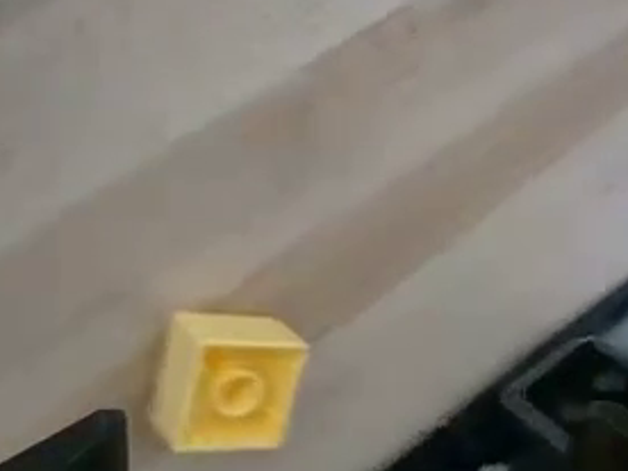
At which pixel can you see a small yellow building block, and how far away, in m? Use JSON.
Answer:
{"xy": [228, 385], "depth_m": 0.192}

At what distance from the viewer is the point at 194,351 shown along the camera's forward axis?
0.591 ft

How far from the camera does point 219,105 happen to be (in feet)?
0.618

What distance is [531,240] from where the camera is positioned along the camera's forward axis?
0.263 m

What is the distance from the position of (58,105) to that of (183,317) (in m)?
0.061

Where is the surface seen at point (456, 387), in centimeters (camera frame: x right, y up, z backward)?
(5.2, -5.6, -26.8)

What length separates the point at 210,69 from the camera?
185mm

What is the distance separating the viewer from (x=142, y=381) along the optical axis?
0.200m

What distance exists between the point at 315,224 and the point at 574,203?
0.108 m

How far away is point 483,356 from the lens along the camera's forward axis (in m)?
0.270

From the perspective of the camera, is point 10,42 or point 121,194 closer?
point 10,42

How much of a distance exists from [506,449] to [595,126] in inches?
4.57

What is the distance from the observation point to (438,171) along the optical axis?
23.2 cm

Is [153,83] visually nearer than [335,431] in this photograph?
Yes

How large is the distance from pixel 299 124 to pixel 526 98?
0.083 metres

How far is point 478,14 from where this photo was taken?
222 millimetres

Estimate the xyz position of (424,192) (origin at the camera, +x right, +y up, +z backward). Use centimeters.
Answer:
(3.4, 1.3, -23.2)

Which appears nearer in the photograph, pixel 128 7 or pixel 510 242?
pixel 128 7
